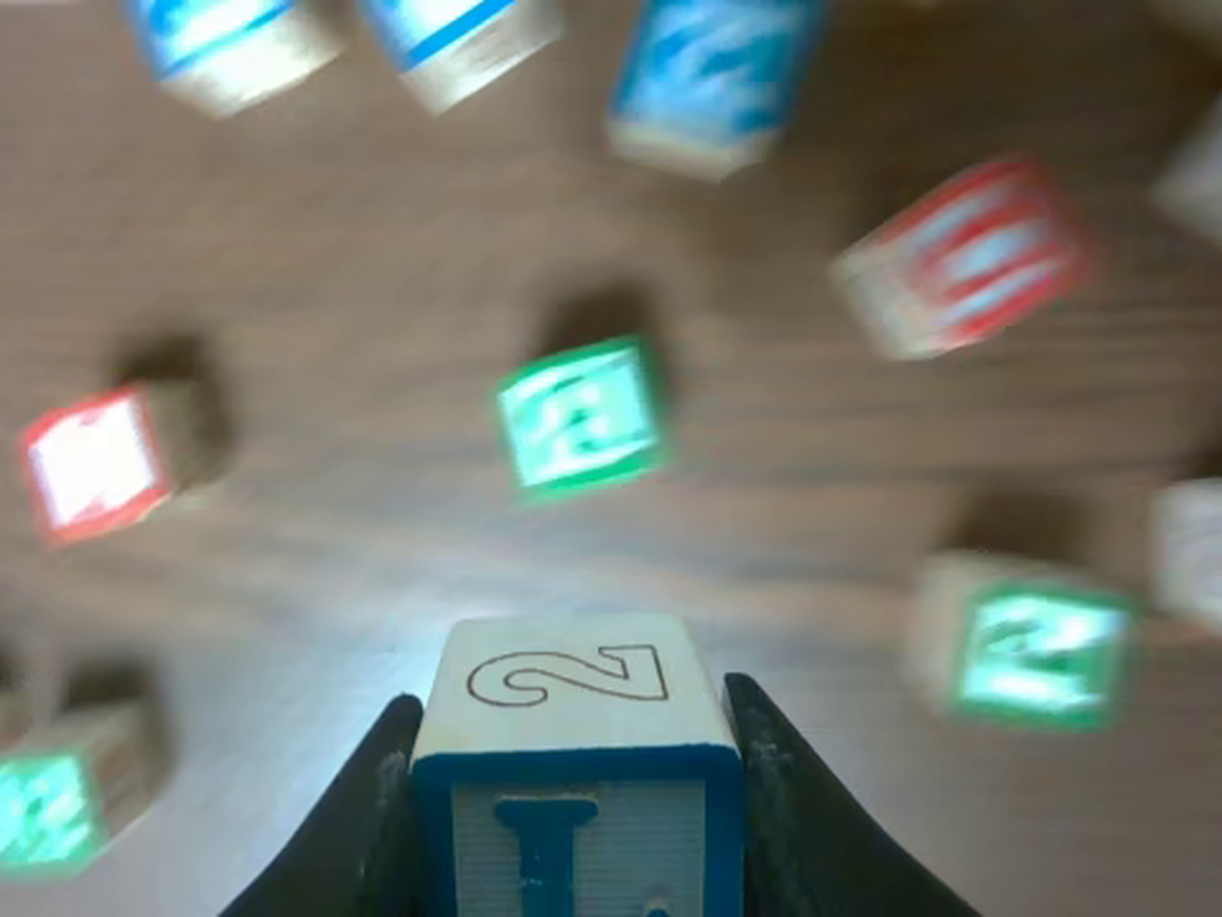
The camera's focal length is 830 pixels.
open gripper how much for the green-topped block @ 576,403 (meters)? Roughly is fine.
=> The estimated width of the green-topped block @ 576,403 is 0.03 meters.
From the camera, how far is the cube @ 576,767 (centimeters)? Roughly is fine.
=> The range from the camera to the cube @ 576,767 is 8 centimeters.
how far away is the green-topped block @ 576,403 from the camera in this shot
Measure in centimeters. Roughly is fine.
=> Along the camera's viewing axis, the green-topped block @ 576,403 is 19 centimeters out.
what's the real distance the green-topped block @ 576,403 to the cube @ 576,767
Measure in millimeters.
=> Between the green-topped block @ 576,403 and the cube @ 576,767, the distance is 118 millimeters.
